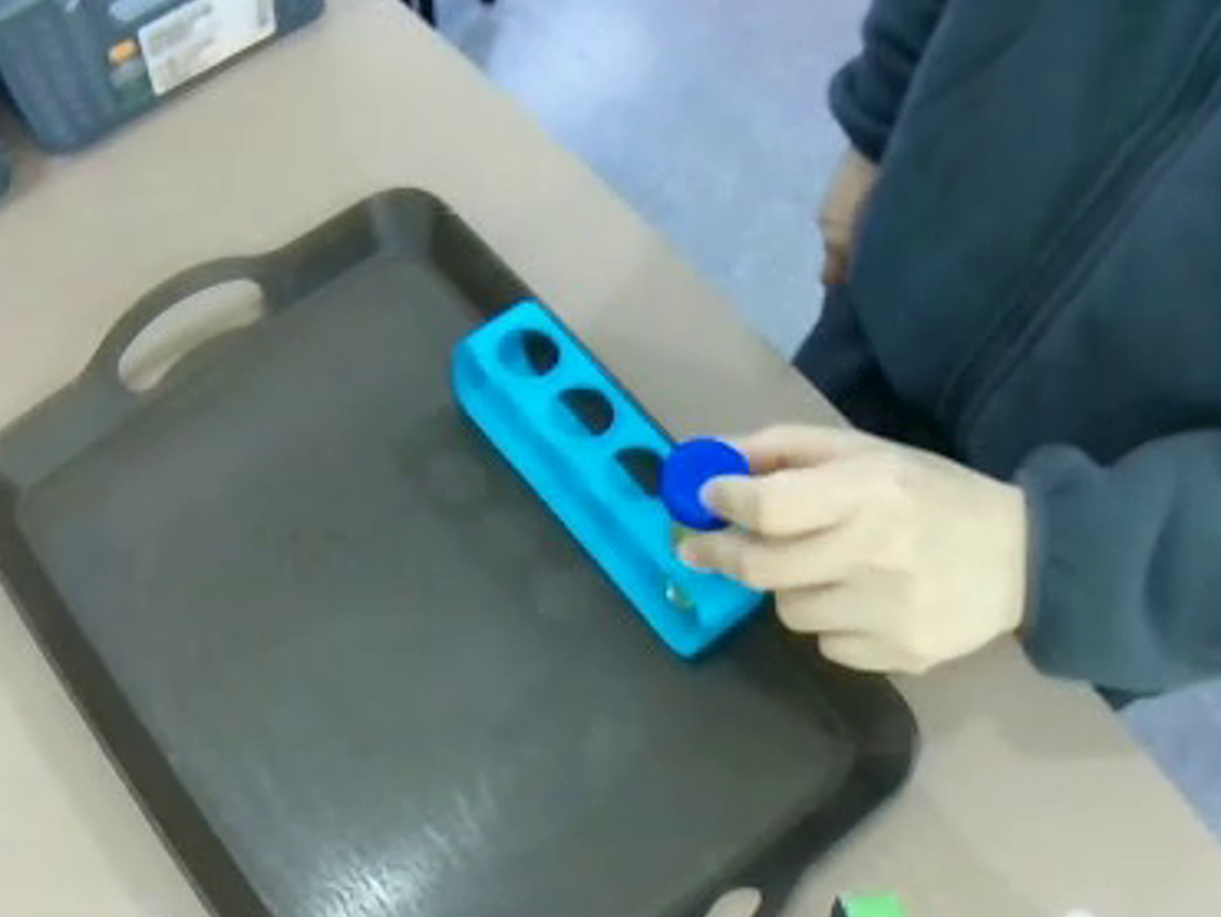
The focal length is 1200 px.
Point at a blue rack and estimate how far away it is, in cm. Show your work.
Location: (546, 407)
Opposite edges: (482, 328), (737, 622)
Size in pixels = sqrt((737 - 482)^2 + (622 - 328)^2) = 389 px
Actual size ≈ 17.2 cm
Depth = focal length * actual size / size in pixels = 1200 * 17.2 / 389 = 53.1 cm
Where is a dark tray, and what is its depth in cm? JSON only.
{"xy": [453, 796], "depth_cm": 50.8}
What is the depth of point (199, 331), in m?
0.598
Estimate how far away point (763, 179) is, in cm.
174.9
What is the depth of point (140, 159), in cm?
64.8
